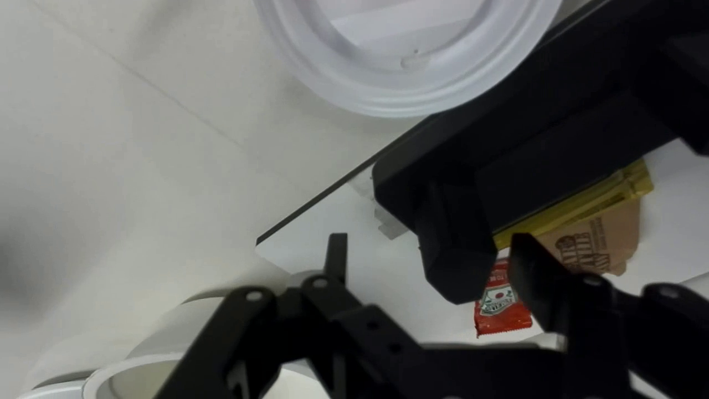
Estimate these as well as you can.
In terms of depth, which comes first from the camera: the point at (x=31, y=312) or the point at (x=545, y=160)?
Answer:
point at (x=545, y=160)
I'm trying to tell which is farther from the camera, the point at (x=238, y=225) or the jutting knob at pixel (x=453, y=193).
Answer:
point at (x=238, y=225)
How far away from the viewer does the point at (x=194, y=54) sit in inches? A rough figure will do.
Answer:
6
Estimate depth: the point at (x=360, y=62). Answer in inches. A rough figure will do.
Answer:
6
